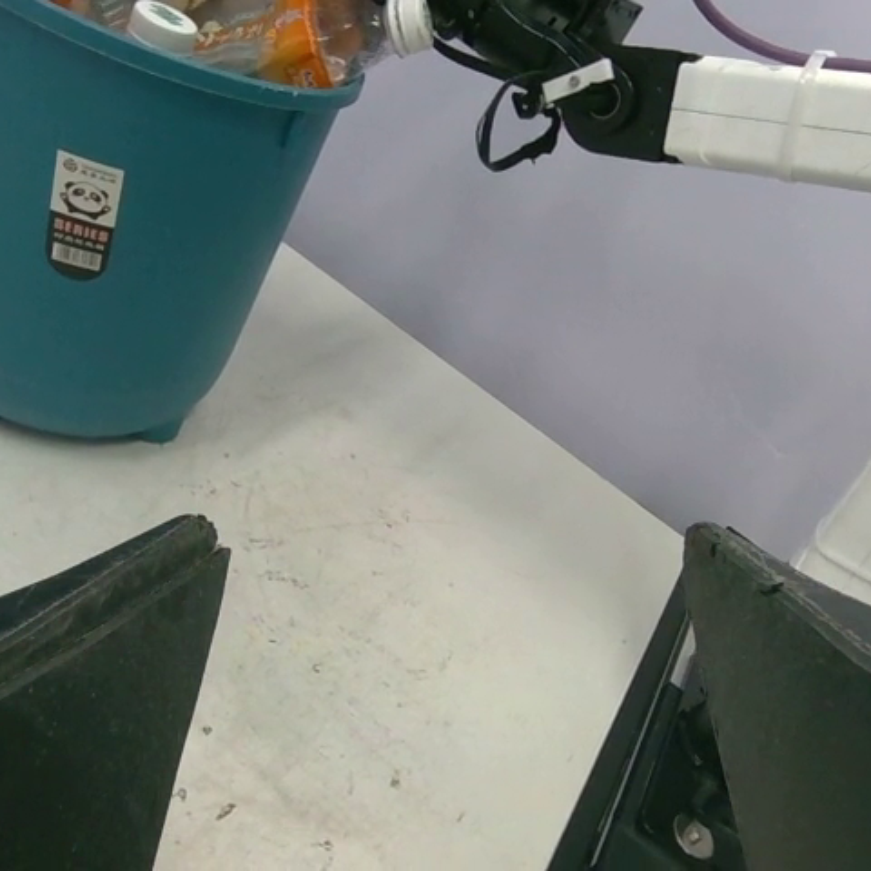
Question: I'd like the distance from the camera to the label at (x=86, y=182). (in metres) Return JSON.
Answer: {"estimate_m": 0.380}

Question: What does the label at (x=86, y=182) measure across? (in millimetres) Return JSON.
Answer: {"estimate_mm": 32}

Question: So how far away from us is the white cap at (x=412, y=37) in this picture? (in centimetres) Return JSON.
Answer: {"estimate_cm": 43.6}

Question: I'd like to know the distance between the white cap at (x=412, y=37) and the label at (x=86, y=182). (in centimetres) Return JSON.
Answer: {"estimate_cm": 19.2}

